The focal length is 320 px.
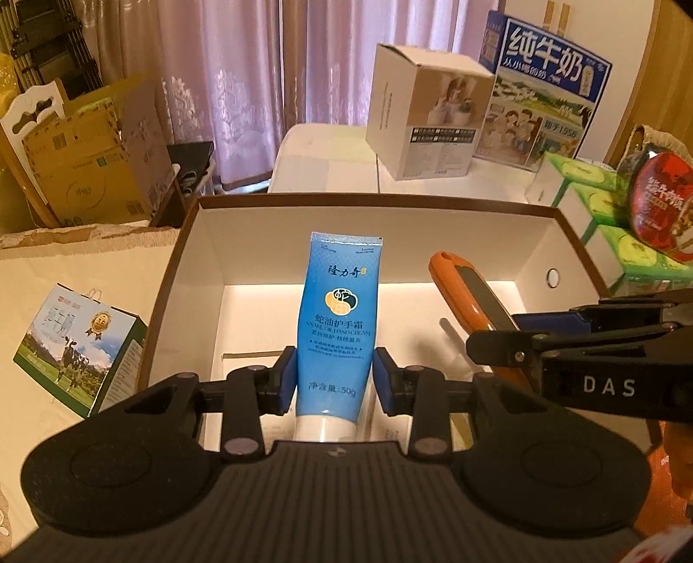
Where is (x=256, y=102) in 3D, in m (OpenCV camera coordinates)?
(-0.366, -0.784, 1.292)

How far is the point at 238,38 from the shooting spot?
3.420ft

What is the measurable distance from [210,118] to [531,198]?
1414mm

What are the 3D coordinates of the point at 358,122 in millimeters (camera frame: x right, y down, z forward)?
(98, -691, 1356)

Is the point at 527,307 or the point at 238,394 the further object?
the point at 527,307

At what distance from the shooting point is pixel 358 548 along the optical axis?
0.036 meters

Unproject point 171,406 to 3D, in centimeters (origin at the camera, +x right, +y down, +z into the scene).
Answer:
(-4.4, 3.5, 7.3)

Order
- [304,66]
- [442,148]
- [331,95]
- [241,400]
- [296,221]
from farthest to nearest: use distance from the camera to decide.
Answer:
[331,95] → [304,66] → [442,148] → [296,221] → [241,400]

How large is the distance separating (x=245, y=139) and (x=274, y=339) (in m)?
1.404

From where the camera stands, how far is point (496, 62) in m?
0.385

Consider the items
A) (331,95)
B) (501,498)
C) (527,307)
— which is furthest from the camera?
(331,95)

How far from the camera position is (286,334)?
0.973 ft

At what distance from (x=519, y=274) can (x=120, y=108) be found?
3.053ft

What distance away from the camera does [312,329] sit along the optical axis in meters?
0.158

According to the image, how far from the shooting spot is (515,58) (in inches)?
14.56

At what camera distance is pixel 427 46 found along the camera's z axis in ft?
3.457

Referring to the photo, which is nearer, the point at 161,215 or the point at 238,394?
the point at 238,394

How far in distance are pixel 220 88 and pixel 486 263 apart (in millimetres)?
1398

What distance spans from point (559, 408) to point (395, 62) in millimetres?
440

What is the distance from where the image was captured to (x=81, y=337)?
1.399ft

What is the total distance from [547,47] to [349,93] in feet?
3.417

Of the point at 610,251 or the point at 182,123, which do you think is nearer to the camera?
the point at 610,251

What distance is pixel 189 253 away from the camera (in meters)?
0.227
